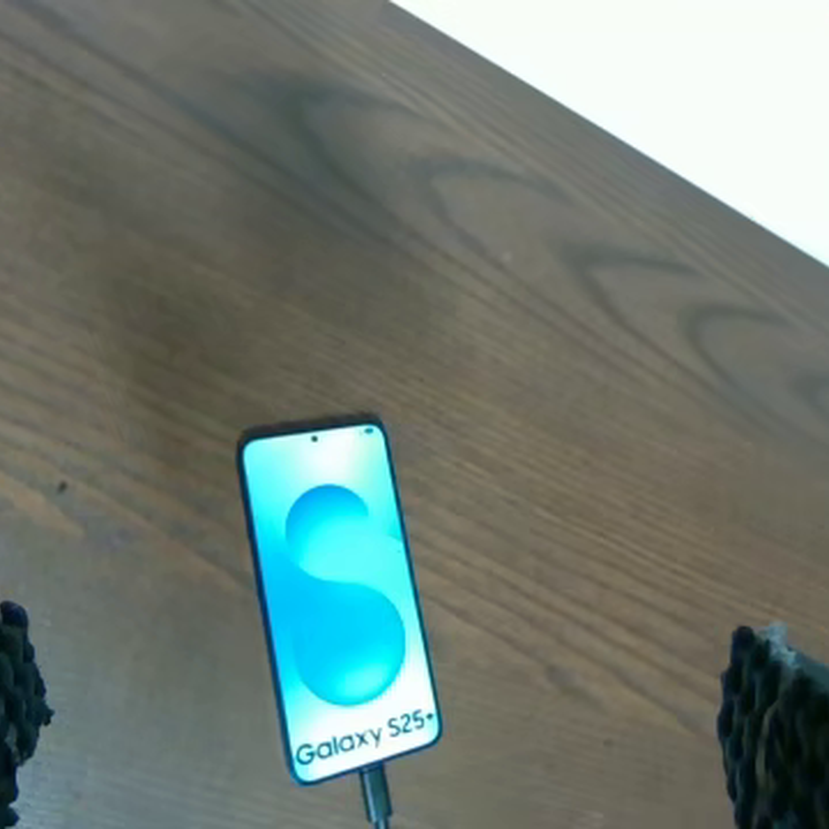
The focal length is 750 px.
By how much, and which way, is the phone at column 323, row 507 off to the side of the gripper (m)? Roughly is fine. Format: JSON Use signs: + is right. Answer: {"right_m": -0.03}
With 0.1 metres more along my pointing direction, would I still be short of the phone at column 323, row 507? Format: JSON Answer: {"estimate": true}
